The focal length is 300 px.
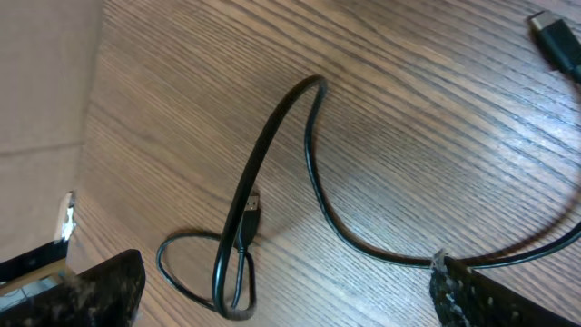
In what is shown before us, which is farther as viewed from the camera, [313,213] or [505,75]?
[313,213]

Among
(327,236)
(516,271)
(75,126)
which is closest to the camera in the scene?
(516,271)

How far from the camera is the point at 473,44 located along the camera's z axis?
0.152 m

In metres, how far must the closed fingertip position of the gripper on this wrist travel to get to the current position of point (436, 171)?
0.121

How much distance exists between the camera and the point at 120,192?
310 mm

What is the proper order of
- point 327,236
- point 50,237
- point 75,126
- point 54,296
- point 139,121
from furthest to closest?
1. point 50,237
2. point 75,126
3. point 139,121
4. point 327,236
5. point 54,296

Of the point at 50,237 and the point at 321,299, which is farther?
the point at 50,237

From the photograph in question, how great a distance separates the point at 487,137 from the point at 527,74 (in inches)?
1.39

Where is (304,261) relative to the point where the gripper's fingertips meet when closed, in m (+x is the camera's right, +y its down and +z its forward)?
(0.011, 0.043, 0.136)

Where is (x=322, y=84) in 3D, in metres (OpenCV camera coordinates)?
(0.020, -0.051, 0.189)

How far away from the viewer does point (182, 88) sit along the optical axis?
241 millimetres

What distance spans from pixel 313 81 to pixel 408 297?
0.524 ft

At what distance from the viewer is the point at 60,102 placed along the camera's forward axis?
0.886 feet

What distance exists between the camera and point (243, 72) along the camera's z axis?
21.3cm

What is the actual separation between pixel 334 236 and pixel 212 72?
6.03 inches

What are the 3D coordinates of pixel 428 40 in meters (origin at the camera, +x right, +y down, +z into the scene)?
(0.075, -0.067, 0.160)

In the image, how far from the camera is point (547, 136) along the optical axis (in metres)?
0.148

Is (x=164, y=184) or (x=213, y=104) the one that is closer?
(x=213, y=104)

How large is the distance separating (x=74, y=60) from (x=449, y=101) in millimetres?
304

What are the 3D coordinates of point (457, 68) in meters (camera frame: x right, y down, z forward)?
(0.089, -0.051, 0.157)

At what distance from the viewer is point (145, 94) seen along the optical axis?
0.261 metres

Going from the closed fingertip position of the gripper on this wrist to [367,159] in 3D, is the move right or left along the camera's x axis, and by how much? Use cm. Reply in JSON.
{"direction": "right", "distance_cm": 5.0}

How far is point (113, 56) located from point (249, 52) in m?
0.145

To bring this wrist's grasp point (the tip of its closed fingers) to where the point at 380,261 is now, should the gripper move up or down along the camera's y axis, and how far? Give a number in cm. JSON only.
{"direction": "down", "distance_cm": 3.2}

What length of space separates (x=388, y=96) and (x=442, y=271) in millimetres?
114

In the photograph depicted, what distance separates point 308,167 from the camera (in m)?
0.208

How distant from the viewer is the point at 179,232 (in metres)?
0.287
